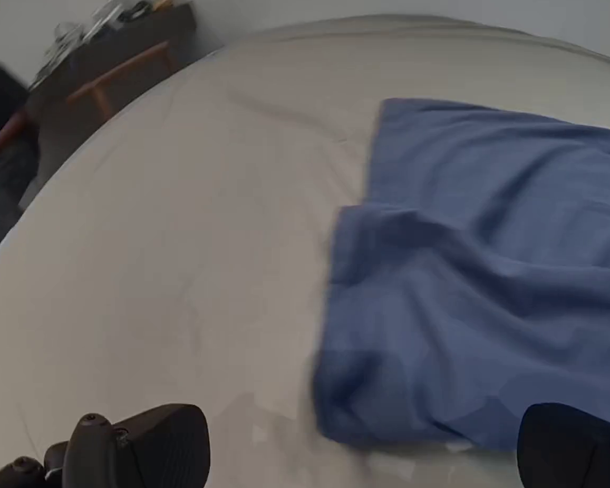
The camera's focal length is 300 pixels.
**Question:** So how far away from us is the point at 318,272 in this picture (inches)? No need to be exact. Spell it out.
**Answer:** eight inches

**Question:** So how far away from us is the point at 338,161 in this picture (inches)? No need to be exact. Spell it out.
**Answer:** eleven inches

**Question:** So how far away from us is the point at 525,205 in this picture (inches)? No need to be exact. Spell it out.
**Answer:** seven inches

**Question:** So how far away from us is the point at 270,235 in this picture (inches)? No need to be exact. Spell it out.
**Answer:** nine inches

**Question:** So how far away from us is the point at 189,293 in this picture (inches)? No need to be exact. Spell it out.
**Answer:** eight inches

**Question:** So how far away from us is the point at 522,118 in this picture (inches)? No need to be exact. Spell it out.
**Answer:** ten inches

